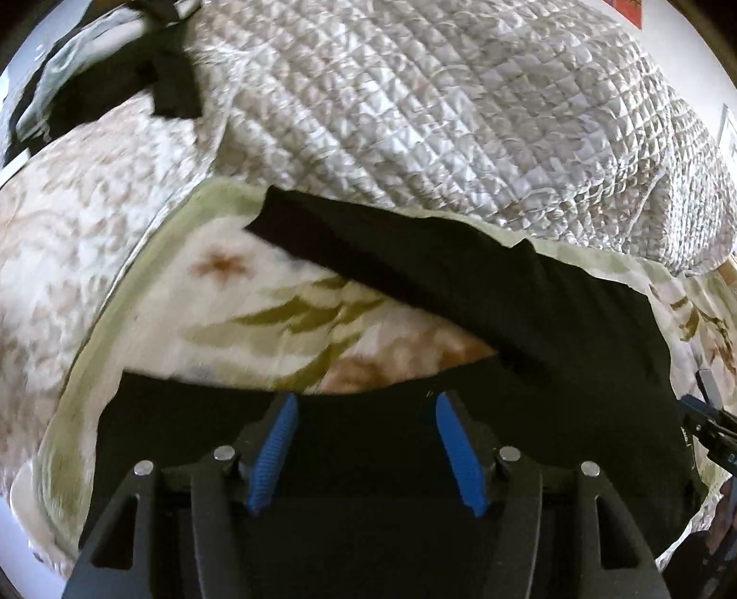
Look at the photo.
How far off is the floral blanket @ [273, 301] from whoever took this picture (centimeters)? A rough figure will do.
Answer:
25 centimeters
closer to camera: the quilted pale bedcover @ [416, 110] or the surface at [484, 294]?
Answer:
the surface at [484, 294]
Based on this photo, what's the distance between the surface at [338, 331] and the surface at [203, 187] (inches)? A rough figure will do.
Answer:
11 inches
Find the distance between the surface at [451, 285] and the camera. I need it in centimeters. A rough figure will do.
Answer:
25 centimeters
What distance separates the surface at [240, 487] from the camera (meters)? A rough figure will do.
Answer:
0.06 meters
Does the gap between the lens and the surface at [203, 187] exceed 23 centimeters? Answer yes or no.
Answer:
yes
